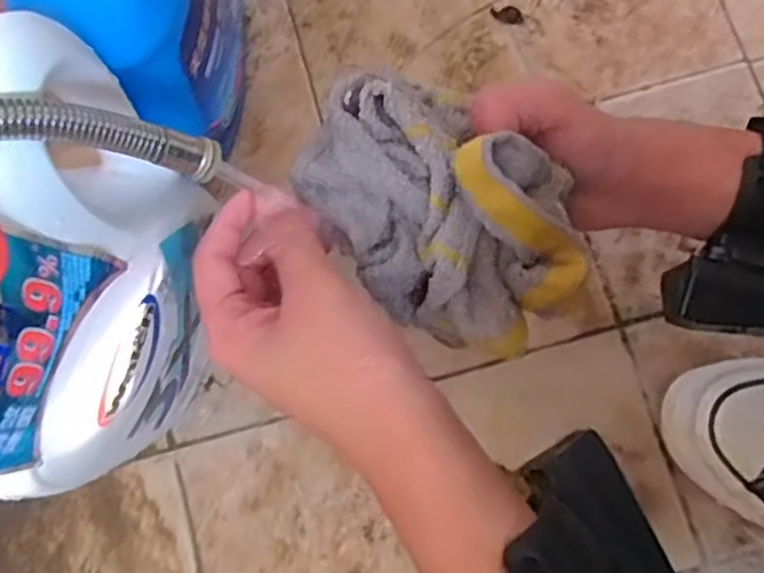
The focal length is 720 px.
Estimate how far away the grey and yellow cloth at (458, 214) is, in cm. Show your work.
Edge pixels: (305, 150), (579, 291)
True size ≈ 13.4 cm
Apparent size = sqrt((579 - 305)^2 + (291 - 150)^2) = 308 px
Distance = focal length * true size / apparent size = 720 * 13.4 / 308 = 31.3 cm
